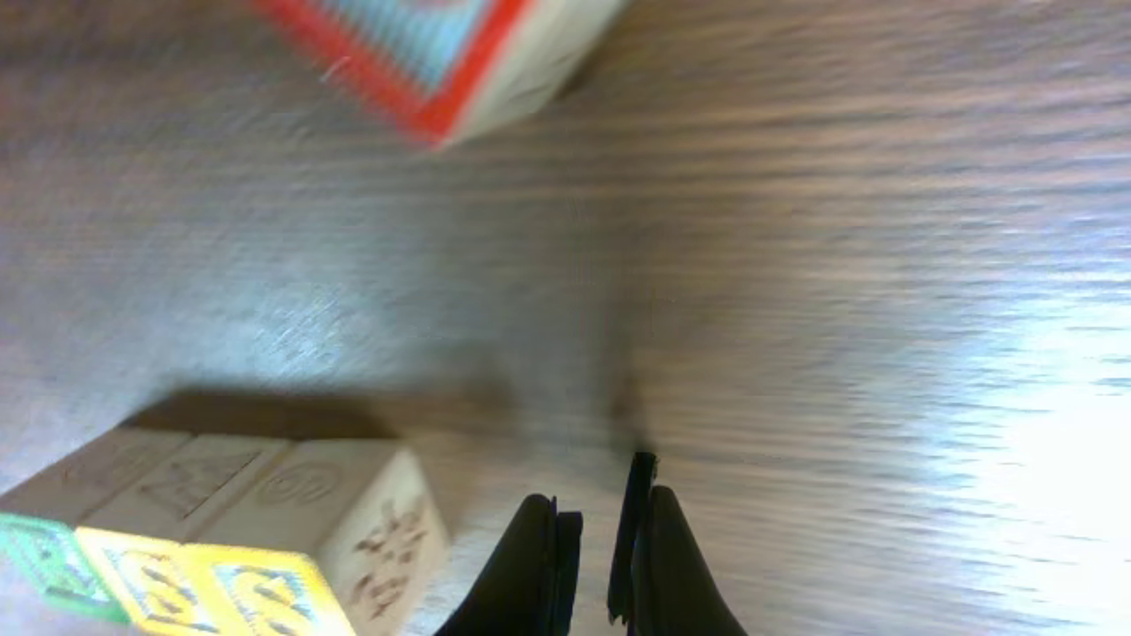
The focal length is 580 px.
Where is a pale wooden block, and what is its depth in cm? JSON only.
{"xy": [320, 557], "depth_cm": 9.7}
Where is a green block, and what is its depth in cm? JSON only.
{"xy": [37, 539], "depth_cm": 11.8}
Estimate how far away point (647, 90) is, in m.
0.075
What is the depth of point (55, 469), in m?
0.130
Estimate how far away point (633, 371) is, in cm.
9.4
